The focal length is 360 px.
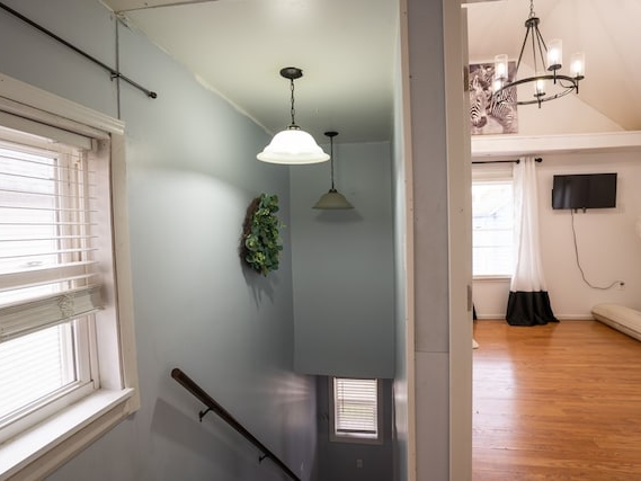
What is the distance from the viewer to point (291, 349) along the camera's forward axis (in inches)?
164

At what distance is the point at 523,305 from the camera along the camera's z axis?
4.51 m

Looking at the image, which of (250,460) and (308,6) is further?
(250,460)

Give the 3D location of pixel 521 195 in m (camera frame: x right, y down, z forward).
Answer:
(2.56, -0.57, 4.54)

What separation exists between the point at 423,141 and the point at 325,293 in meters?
3.13

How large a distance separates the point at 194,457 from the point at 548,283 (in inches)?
180

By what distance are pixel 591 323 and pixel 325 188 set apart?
3.71m

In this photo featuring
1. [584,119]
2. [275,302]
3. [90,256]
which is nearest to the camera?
[90,256]

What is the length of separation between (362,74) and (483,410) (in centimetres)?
239

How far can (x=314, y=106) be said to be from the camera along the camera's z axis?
110 inches

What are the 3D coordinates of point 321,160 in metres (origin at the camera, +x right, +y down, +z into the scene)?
(0.01, -0.48, 2.14)

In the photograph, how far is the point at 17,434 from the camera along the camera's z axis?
3.87 ft

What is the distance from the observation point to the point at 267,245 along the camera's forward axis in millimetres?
3006

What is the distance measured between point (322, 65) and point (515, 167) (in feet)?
11.6

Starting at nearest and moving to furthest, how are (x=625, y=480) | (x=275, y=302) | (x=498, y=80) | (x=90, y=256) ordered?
(x=90, y=256)
(x=625, y=480)
(x=498, y=80)
(x=275, y=302)

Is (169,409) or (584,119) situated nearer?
(169,409)

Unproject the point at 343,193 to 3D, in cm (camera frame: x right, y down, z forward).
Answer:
(27, -55, 417)

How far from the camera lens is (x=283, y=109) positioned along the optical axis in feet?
9.46

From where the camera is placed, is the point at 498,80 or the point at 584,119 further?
the point at 584,119

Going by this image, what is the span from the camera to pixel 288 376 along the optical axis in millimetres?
4036

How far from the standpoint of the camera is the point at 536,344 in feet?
12.4

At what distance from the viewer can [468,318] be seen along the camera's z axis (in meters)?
1.26

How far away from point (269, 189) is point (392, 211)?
4.39ft
